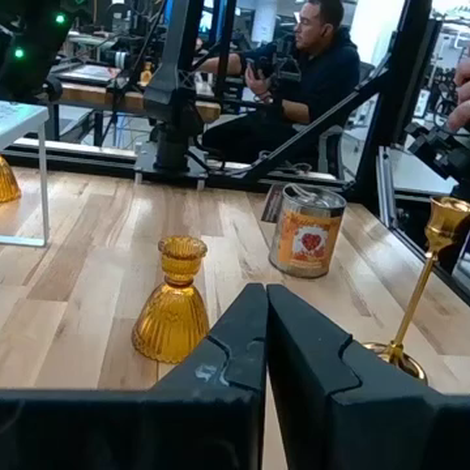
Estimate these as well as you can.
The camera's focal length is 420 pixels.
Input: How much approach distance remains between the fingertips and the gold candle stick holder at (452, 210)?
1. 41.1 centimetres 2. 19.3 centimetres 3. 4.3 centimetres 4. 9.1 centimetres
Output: 2. 19.3 centimetres
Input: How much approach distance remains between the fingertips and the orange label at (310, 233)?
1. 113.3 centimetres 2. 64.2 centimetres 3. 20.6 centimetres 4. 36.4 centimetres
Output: 4. 36.4 centimetres
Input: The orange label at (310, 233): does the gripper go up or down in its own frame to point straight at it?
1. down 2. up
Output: 1. down
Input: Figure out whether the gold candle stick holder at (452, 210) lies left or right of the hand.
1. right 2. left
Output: 1. right
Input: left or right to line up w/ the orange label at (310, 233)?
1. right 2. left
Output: 1. right
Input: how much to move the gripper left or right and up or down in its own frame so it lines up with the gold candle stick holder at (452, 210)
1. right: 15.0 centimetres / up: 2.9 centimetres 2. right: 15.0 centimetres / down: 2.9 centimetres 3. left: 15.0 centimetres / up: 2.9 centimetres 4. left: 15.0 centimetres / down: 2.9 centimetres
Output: 2. right: 15.0 centimetres / down: 2.9 centimetres
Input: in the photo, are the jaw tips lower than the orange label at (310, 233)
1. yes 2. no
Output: 1. yes
